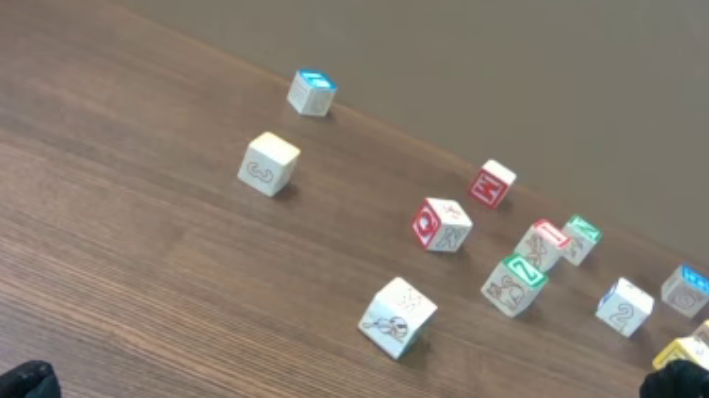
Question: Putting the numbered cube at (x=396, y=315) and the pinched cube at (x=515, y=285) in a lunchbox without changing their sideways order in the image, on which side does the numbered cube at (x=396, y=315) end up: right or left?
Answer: Left

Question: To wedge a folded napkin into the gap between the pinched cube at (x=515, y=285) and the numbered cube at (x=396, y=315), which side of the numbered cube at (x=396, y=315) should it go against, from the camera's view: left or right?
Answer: Right

